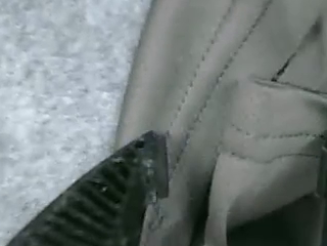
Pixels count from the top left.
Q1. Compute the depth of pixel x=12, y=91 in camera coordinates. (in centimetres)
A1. Roughly 13.0 centimetres

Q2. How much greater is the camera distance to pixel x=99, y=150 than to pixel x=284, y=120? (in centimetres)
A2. Roughly 2.3 centimetres

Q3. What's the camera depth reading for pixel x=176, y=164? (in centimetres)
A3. Roughly 12.7 centimetres

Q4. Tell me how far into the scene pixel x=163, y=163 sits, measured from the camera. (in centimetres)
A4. Roughly 12.5 centimetres

